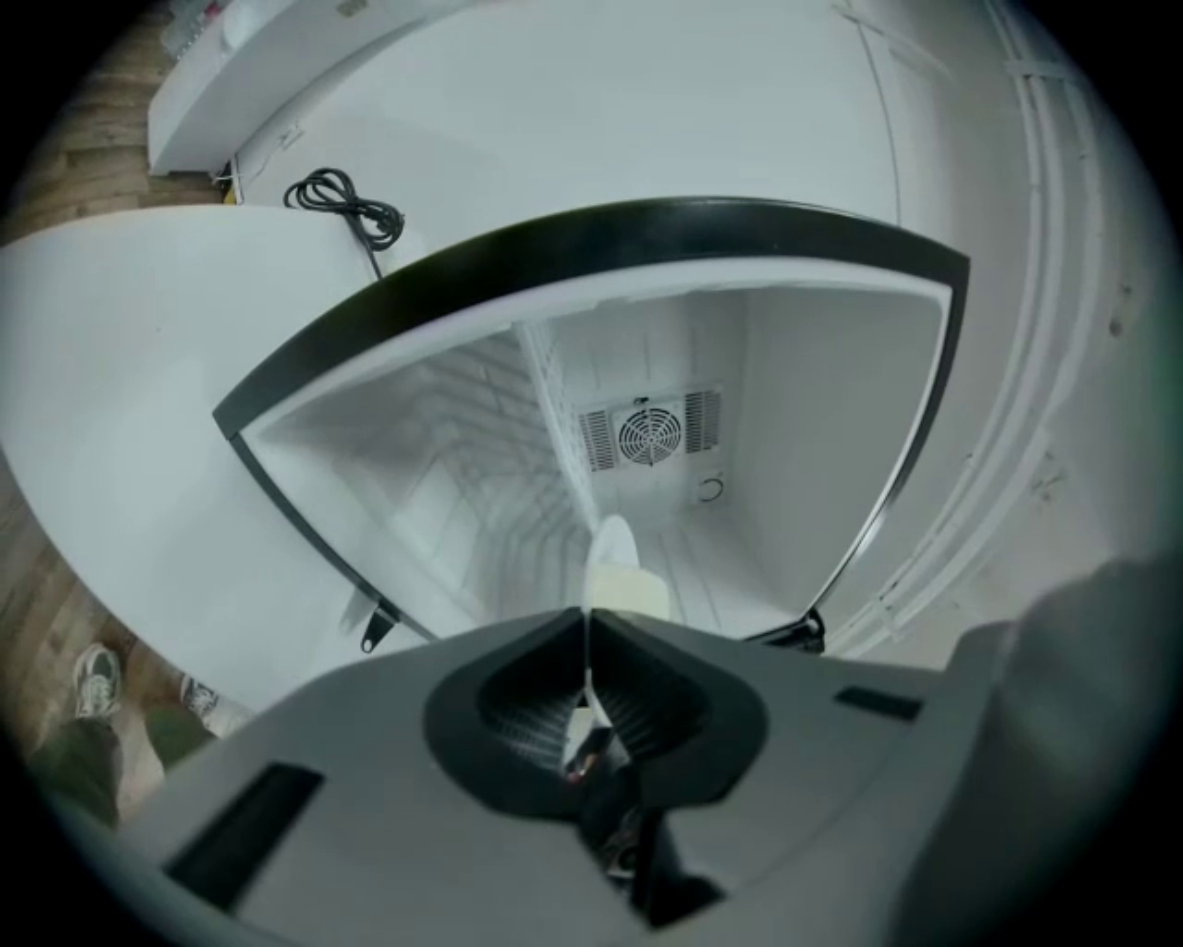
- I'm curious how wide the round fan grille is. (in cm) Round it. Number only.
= 8
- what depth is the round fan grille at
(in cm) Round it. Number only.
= 34
